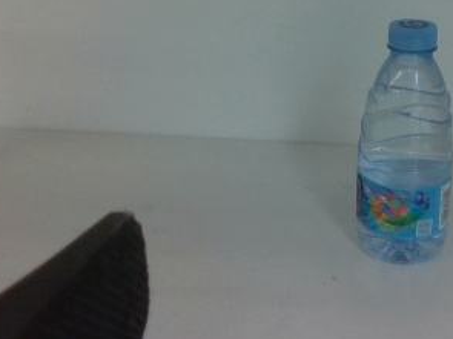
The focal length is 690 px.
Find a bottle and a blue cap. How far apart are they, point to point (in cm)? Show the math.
Bottle: at (407, 138), depth ≈ 45.7 cm
Blue cap: at (410, 31), depth ≈ 43.9 cm
Offset across the image ≈ 7.0 cm
Depth offset = 45.7 - 43.9 = 1.8 cm
Straight-line distance = √(offset across the image² + depth offset²) = √(7.0² + 1.8²) = 7.2 cm
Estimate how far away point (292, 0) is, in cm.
63.8
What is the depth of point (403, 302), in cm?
44.6
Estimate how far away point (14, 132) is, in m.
0.68
